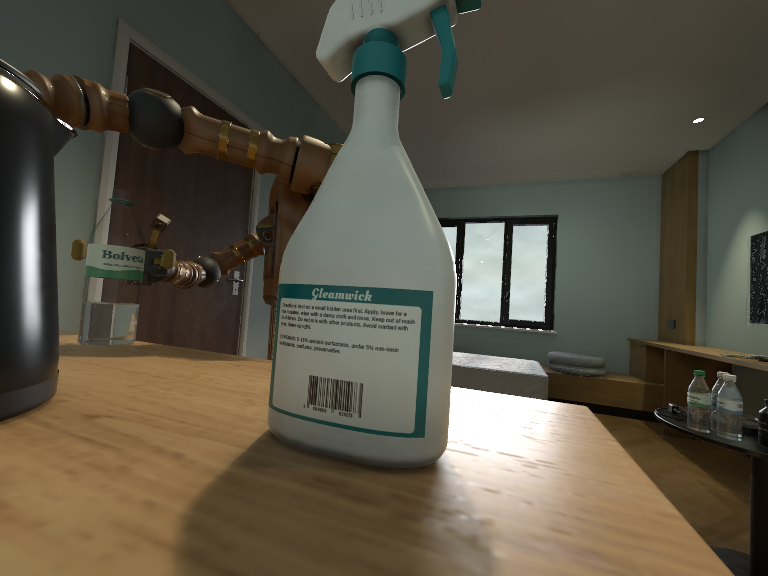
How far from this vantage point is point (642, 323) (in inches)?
146.43

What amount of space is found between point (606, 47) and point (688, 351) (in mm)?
2191

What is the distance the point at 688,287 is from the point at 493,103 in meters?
2.500

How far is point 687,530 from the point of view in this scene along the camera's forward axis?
5.05 inches

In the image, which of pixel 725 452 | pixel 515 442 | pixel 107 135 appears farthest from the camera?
pixel 725 452

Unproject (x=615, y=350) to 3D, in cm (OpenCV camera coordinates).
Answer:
(261.8, 70.7, 378.7)

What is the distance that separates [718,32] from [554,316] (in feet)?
9.136

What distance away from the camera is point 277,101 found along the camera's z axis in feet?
7.734

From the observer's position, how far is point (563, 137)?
3119mm

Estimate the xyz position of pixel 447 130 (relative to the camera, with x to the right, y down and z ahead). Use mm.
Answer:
(594, -1473, 3132)

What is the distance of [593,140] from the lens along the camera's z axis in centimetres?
313.6

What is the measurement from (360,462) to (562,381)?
3.836 m

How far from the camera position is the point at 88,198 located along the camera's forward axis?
133.1cm

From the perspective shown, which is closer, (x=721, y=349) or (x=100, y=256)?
(x=100, y=256)

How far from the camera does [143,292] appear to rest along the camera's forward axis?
5.086 ft

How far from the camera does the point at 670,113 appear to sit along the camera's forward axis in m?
2.659

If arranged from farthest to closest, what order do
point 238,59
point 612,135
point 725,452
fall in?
point 612,135, point 725,452, point 238,59

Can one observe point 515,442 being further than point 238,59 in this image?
No

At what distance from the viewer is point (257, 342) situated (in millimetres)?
2276

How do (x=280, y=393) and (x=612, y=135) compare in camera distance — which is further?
(x=612, y=135)

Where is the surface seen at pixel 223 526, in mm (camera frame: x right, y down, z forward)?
(-54, 81, 113)

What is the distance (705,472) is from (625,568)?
3049 mm

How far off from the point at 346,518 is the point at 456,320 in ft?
14.769
